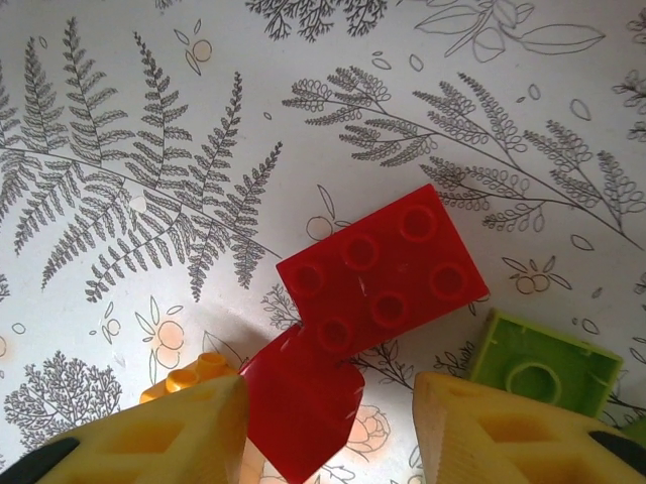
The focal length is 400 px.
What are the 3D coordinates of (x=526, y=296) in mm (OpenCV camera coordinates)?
(58, 16, 113)

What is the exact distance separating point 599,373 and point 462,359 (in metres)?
0.034

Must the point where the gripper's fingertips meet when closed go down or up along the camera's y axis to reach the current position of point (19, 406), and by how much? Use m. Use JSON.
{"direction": "down", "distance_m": 0.031}

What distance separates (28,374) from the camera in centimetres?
15.6

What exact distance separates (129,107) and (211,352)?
0.304ft

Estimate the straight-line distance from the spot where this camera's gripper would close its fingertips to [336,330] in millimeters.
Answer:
17

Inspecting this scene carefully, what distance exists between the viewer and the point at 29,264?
6.07 inches

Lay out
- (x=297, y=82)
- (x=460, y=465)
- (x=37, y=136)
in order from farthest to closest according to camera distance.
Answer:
(x=37, y=136) > (x=297, y=82) > (x=460, y=465)

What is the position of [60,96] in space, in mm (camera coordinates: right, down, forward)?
(-101, -55, 148)

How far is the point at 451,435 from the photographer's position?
68 millimetres

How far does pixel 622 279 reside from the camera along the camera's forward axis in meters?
0.107

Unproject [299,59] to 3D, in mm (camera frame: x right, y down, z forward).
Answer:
(-9, -58, 126)

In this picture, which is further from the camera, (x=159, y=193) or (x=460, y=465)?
(x=159, y=193)

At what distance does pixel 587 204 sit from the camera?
0.356 ft

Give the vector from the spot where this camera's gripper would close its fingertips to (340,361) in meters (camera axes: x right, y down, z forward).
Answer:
(0.003, -0.002, 0.018)

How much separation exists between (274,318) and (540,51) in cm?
11.3

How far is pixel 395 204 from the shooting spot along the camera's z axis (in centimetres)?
10.3

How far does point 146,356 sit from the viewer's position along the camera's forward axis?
14.3cm

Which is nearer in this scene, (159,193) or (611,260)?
(611,260)

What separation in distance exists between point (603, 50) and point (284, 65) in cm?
9.2

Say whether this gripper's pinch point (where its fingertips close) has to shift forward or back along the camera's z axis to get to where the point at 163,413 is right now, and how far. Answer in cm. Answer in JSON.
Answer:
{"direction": "back", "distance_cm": 2.2}

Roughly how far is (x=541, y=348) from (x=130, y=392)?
0.140 meters

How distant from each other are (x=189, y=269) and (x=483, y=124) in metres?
0.106

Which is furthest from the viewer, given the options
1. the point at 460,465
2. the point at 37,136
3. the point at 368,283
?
the point at 37,136

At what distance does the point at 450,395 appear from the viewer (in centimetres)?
7.7

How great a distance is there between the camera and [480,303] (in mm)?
116
